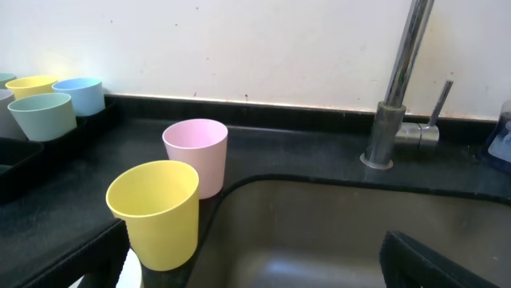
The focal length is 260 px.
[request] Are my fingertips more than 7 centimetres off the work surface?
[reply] yep
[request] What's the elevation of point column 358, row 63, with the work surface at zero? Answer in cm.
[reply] 12.9
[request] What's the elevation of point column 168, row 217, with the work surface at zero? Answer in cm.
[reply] 7.5
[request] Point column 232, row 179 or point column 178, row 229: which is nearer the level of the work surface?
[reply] point column 232, row 179
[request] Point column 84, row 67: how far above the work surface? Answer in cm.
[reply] 10.4
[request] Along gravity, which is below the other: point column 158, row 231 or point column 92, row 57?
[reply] point column 158, row 231
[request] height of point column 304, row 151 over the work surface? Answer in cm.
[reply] 0.0
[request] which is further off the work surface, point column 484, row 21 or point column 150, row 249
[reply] point column 484, row 21
